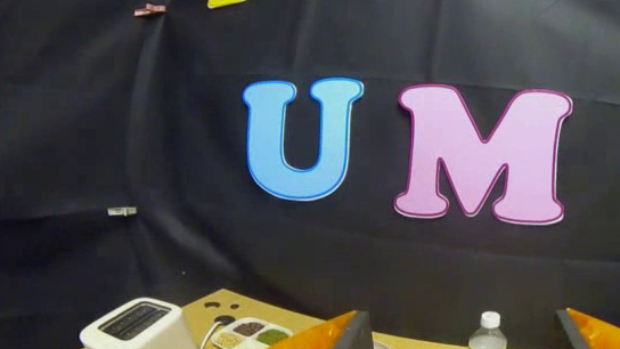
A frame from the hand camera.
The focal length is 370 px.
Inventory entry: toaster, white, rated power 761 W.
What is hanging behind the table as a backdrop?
A black fabric sheet hangs behind the table.

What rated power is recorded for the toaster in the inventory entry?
761 W

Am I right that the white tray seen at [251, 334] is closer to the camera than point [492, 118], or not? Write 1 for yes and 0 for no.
0

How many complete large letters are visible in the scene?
There are two complete large letters.

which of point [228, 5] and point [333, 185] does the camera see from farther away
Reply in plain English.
My answer is point [228, 5].

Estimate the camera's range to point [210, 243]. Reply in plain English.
Its depth is about 110.7 centimeters.

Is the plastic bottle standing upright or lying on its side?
Standing upright

